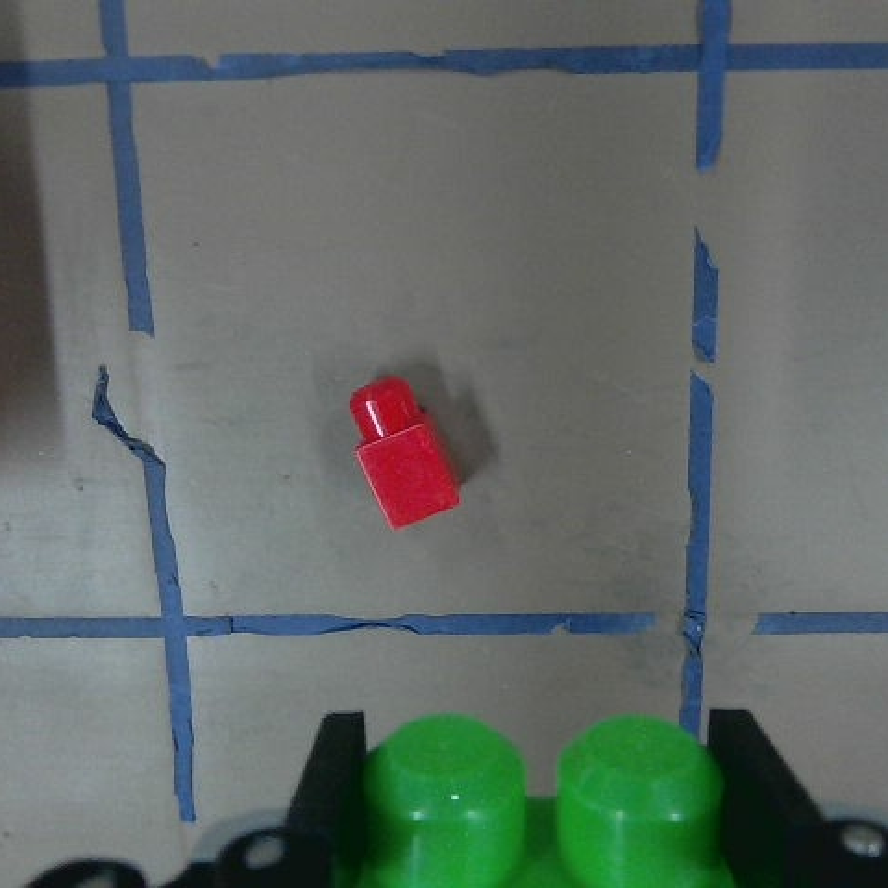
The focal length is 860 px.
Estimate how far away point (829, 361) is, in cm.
36.3
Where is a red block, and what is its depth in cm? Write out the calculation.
Position in the image: (400, 454)
Endpoints: (370, 383), (428, 517)
Apparent size = √((428 − 370)² + (517 − 383)²) = 146 px
True size ≈ 5.9 cm
Distance = focal length × true size ÷ apparent size = 860 × 5.9 ÷ 146 = 34.8 cm
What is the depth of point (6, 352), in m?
0.37
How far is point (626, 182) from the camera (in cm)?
34.8
